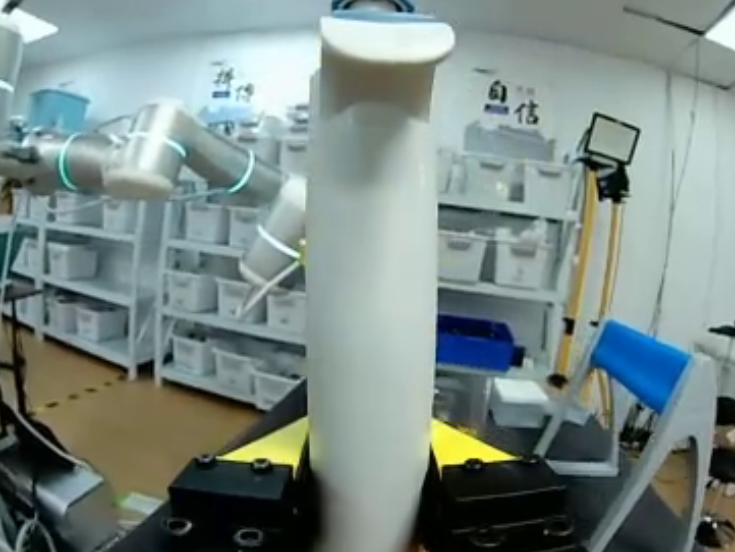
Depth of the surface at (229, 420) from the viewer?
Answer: Approximately 225.7 cm.
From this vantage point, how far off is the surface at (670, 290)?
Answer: Approximately 237.9 cm.
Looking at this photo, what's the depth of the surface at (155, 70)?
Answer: Approximately 301.4 cm.
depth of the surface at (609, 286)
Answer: Approximately 208.7 cm.
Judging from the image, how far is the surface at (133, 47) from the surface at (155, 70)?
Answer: Approximately 45.6 cm.
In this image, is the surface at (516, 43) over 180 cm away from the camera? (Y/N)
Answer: Y.
